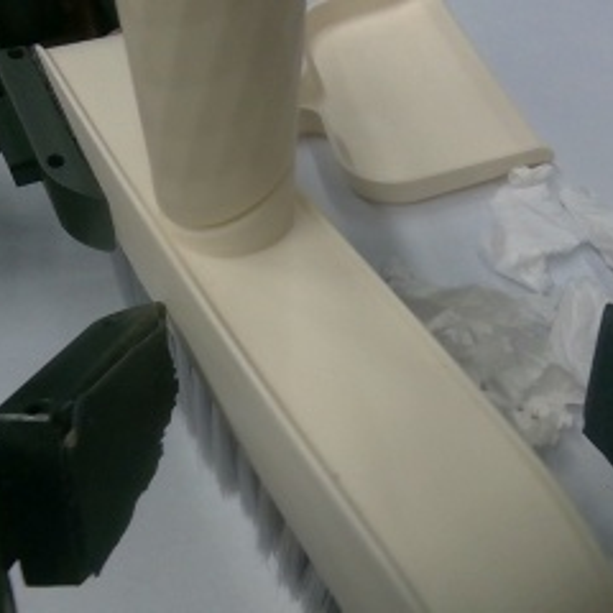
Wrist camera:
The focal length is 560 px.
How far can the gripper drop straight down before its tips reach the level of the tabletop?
approximately 0.114m

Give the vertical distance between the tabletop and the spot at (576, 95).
approximately 0.000m

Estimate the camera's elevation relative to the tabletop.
approximately 0.213m

